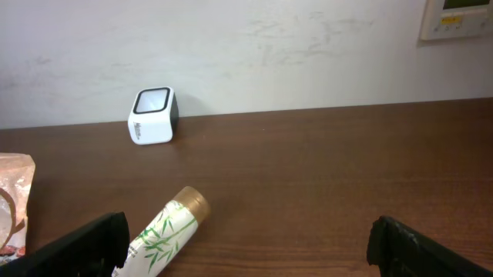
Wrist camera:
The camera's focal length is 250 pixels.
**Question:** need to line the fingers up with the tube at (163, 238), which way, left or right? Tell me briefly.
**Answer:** The tube at (163, 238) is positioned to the gripper's left.

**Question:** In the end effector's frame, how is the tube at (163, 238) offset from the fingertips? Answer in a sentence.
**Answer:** Move 0.087 m to the left, 0.138 m down and 0.126 m forward.

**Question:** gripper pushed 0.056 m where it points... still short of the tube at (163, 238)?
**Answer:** Yes.

